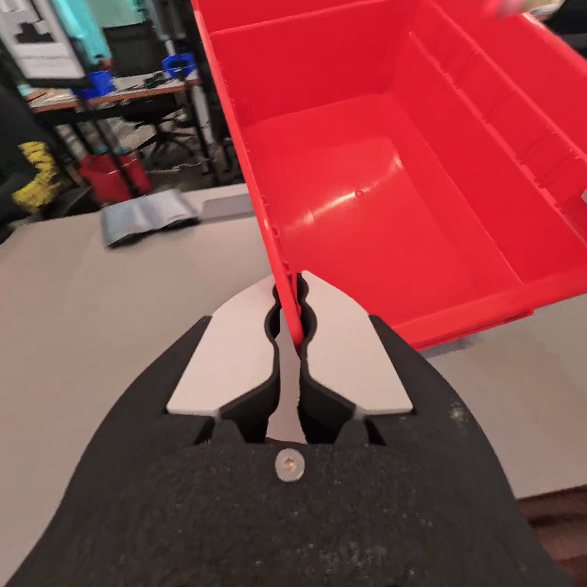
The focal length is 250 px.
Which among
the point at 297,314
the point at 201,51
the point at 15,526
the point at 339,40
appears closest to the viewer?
the point at 297,314

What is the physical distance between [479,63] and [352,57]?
0.121 m

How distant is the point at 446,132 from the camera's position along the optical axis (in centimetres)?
23.5

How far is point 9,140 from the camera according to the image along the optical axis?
0.729 m

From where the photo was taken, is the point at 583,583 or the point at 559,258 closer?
the point at 559,258

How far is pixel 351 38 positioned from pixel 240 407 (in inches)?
13.12

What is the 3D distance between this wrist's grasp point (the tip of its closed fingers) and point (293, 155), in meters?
0.183

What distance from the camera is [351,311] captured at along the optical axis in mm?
97

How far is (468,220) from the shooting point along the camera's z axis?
9.04 inches

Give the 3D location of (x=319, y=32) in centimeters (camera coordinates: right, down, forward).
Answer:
(2.4, -24.1, 22.8)

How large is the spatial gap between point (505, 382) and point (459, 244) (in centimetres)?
22.0

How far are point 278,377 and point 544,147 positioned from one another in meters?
0.237

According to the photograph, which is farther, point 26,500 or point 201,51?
point 201,51

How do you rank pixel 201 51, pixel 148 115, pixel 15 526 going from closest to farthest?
pixel 15 526, pixel 201 51, pixel 148 115

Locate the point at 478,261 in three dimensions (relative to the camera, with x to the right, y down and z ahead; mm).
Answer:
(162, -28, 217)

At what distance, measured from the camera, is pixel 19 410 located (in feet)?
1.128

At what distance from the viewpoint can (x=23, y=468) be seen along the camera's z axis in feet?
0.975

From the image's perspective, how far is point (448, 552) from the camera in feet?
0.128

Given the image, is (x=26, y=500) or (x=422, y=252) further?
(x=26, y=500)

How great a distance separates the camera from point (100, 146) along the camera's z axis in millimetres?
2957

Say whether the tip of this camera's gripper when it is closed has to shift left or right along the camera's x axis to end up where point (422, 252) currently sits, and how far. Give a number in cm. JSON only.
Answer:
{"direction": "right", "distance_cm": 11.8}

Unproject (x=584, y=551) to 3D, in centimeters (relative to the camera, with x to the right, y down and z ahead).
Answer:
(26.6, 23.6, 22.5)

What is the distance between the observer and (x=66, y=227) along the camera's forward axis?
2.192 ft

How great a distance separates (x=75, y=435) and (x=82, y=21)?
6.712m

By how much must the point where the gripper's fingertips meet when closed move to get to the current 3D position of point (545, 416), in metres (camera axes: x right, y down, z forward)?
(0.296, 0.153, 0.145)

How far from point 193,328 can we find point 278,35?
27.9 cm

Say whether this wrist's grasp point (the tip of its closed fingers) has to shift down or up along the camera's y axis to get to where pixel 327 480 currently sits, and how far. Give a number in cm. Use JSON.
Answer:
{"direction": "down", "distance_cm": 4.5}
